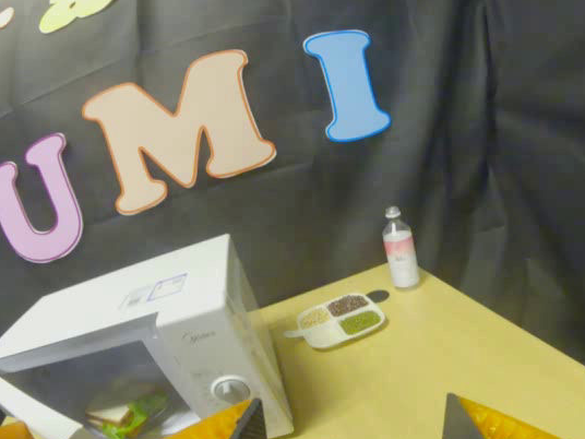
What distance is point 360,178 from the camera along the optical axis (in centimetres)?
80.8

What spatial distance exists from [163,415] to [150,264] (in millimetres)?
277

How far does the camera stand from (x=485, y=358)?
41.6cm

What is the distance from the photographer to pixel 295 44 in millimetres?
712

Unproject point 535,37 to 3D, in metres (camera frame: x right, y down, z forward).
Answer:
(0.551, -0.538, 0.593)

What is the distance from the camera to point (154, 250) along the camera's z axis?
0.75m

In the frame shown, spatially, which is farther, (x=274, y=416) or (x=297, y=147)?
(x=297, y=147)

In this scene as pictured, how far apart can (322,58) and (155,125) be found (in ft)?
1.31

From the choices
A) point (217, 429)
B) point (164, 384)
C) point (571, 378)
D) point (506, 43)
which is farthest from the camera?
point (506, 43)

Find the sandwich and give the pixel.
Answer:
[120,412]

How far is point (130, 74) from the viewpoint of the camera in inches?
26.25

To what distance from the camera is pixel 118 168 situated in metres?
0.70

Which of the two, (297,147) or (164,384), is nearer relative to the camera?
(164,384)

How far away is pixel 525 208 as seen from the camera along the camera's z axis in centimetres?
78.8

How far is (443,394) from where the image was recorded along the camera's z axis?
0.38 metres

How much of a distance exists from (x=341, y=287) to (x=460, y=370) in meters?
0.41

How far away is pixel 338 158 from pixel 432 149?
0.802ft

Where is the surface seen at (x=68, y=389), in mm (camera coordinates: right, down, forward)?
(-433, 324, 474)
